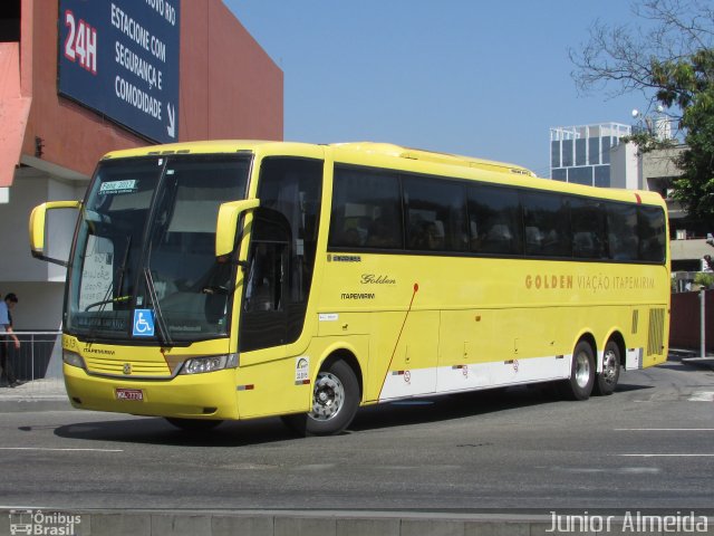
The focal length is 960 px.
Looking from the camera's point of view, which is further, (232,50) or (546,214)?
(232,50)

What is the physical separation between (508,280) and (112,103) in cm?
1047

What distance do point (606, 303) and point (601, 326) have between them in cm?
44

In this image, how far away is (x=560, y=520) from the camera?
6.05 m

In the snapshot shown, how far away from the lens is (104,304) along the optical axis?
35.3 ft

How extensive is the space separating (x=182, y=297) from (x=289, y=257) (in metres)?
1.43

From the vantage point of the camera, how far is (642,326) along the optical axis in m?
18.8

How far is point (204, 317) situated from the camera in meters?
10.4

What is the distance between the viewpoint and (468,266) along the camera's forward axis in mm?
14062

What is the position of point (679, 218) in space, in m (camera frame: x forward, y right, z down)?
(62.03, 20.95, -3.22)

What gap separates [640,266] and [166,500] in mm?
12965

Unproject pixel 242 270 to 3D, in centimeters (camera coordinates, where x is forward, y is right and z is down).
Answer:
(1054, -126, 3)

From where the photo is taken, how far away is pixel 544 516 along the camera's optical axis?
6410 millimetres

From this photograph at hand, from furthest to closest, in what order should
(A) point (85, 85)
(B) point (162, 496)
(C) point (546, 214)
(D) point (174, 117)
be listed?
1. (D) point (174, 117)
2. (A) point (85, 85)
3. (C) point (546, 214)
4. (B) point (162, 496)

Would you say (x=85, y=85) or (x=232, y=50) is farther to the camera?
(x=232, y=50)

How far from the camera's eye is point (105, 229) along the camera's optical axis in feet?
36.3

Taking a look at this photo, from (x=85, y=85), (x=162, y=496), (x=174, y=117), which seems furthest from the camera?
(x=174, y=117)

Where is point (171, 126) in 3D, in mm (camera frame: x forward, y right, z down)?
(24719, -4801, -3648)

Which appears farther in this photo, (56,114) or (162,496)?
(56,114)

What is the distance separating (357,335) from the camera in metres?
12.2

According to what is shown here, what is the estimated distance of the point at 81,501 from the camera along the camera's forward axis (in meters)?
7.65

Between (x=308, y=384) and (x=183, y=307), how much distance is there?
1.89 metres

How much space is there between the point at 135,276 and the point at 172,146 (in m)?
1.69
